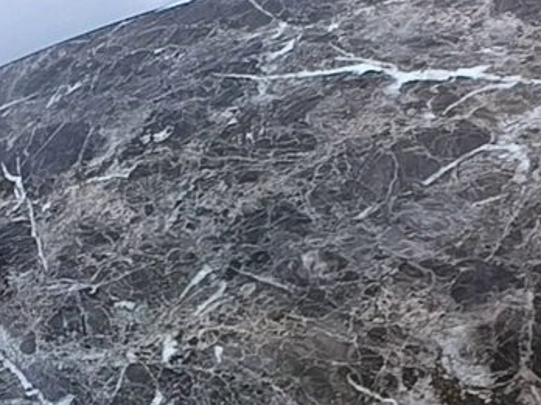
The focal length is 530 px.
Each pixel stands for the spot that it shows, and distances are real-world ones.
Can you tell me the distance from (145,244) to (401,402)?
18.3cm

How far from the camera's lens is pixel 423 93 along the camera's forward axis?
0.983 feet

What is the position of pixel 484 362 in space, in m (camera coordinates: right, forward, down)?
(0.092, 0.206, 0.065)

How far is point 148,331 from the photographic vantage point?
11.17 inches

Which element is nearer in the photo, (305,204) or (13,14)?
(305,204)

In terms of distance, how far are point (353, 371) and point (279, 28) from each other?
0.26m

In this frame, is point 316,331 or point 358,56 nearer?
point 316,331

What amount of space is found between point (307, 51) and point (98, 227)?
0.19 m

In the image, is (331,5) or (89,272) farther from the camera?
(331,5)

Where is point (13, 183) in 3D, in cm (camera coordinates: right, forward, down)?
(-22.4, 43.0, -2.0)

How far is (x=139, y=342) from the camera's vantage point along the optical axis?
0.925 feet

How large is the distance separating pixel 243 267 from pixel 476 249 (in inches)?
4.77

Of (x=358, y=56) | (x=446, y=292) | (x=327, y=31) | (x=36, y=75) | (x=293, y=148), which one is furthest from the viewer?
(x=36, y=75)

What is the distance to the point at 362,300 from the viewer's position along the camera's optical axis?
0.24 meters

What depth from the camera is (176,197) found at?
0.33 meters

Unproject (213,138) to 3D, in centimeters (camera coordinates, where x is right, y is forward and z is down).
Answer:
(-3.7, 34.9, -4.2)

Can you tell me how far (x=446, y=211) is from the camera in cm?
25.3

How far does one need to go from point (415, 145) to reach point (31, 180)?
31.1cm

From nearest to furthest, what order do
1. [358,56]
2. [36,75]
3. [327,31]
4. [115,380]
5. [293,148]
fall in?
[115,380]
[293,148]
[358,56]
[327,31]
[36,75]

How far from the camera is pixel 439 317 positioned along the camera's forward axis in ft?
0.74

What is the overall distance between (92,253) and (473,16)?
296 mm

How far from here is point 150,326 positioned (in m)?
0.28

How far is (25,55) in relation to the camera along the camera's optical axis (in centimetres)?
61.4
